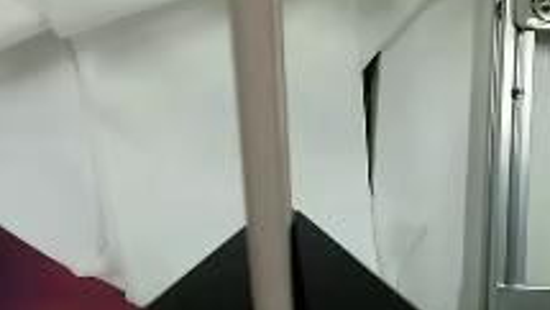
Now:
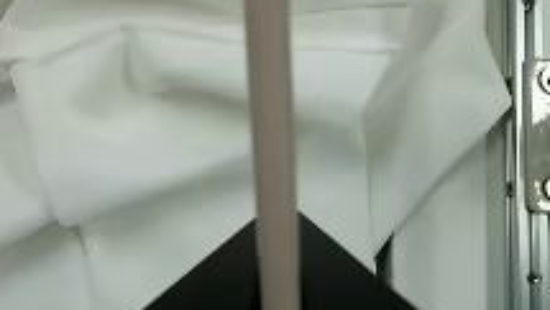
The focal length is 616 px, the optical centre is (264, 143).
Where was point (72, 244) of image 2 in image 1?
[65, 59]
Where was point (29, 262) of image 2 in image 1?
[22, 74]
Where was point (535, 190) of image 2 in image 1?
[524, 8]
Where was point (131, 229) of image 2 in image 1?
[122, 43]
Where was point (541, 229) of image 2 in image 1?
[527, 45]
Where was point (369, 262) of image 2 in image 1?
[357, 79]
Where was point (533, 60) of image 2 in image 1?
out of view
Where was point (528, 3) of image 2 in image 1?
out of view
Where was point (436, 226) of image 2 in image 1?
[423, 45]
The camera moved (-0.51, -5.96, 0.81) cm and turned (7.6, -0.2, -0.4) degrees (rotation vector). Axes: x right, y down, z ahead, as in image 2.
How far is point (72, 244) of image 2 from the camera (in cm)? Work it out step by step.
Same point in image 1: (65, 59)
Lens distortion: small
Corrected for the turn = (65, 59) rotated by (-7.6, 0.2, 0.4) degrees = (70, 140)
Shift in y = 140 - 244 = -104 px
Pixels from centre = 140 - 143 = -3 px
Depth = (focal length × move down - pixels from centre × move ahead) / shift = (616 × (-5.96) - (-3) × 0.81) / (-104) = (-3671.36 - (-2.43)) / (-104) = -3668.93 / (-104) = 35.3 cm
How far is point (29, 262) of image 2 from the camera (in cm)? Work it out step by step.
Same point in image 1: (22, 74)
Lens distortion: small
Corrected for the turn = (22, 74) rotated by (-7.6, 0.2, 0.4) degrees = (26, 154)
Shift in y = 154 - 262 = -108 px
Pixels from centre = 154 - 143 = 11 px
Depth = (focal length × move down - pixels from centre × move ahead) / shift = (616 × (-5.96) - 11 × 0.81) / (-108) = (-3671.36 - 8.91) / (-108) = -3680.27 / (-108) = 34.1 cm
